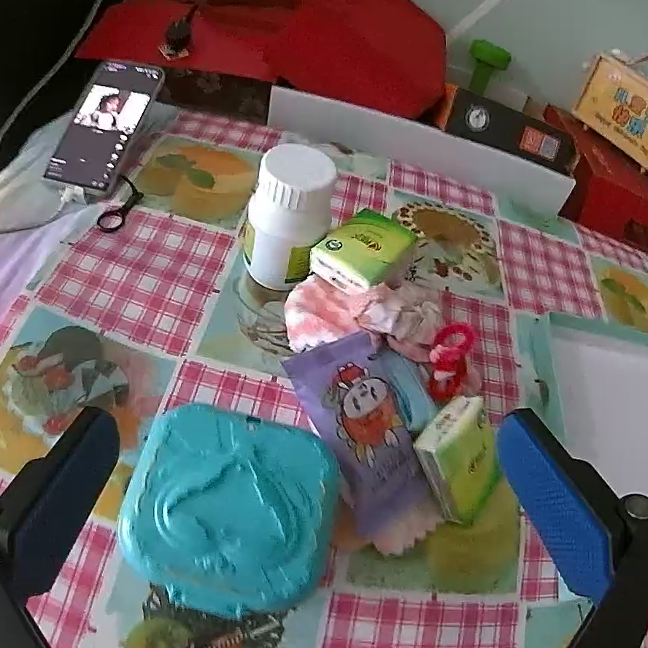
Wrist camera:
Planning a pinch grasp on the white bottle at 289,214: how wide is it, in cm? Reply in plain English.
From the image, the width of the white bottle at 289,214 is estimated at 5.7 centimeters.

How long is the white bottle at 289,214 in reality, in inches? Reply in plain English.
At its longest, the white bottle at 289,214 measures roughly 4.2 inches.

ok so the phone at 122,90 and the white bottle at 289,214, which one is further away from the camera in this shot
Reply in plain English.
Between the phone at 122,90 and the white bottle at 289,214, the more distant from the lens is the phone.

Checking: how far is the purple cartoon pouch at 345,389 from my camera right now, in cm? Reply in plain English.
Relative to the camera, the purple cartoon pouch at 345,389 sits at a depth of 21.3 centimeters.

